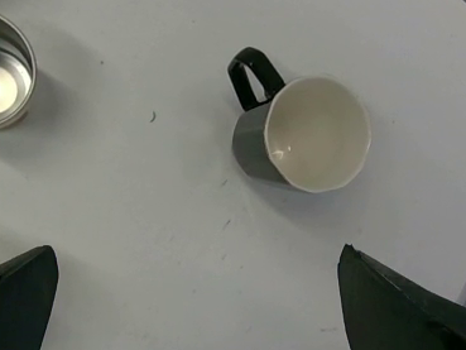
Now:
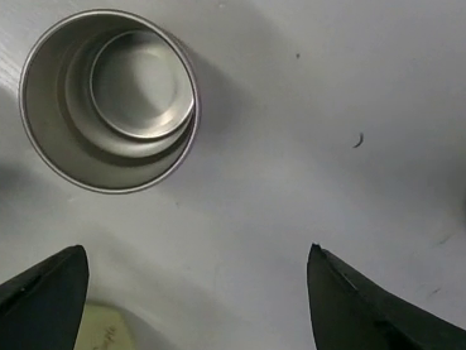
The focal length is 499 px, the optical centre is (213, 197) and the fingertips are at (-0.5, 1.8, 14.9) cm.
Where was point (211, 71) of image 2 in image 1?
[40, 74]
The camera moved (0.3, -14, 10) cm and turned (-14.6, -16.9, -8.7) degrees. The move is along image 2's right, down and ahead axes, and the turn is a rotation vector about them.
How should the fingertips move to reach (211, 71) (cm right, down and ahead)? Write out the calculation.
Match in image 1: (40, 74)
Lens distortion: small
Without the rotation = (40, 74) rotated by (14.6, 16.9, 8.7) degrees = (216, -78)
Disparity in y = -78 - 71 = -149 px
Pixels from centre = -78 - 197 = -275 px
Depth = (focal length * move down - pixels from centre * move ahead) / disparity = (499 * (-14) - (-275) * 10) / (-149) = (-6986 - (-2750)) / (-149) = -4236 / (-149) = 28.4 cm
Right of the camera = (x - centre x) * depth / focal length = (211 - 213) * 28.4 / 499 = -0.1 cm
Down from the camera = (y - centre y) * depth / focal length = (71 - 197) * 28.4 / 499 = -7.2 cm
Offset = (right, down, depth) - fingertips = (-0.1, -7.2, 28.4) - (-0.5, 1.8, 14.9) = (0.4, -9.0, 13.5) cm
Would the fingertips close on that exact spot? no
